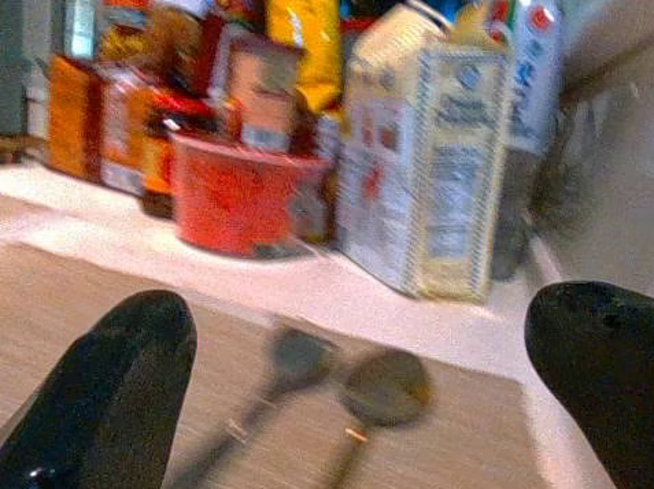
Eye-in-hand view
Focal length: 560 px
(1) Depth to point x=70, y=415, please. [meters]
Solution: 0.063
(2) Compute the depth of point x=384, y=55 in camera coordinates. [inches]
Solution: 17.3
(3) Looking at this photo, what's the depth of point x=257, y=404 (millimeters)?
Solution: 219
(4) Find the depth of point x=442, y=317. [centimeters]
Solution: 37.6
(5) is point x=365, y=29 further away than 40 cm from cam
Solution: yes
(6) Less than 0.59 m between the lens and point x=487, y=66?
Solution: yes
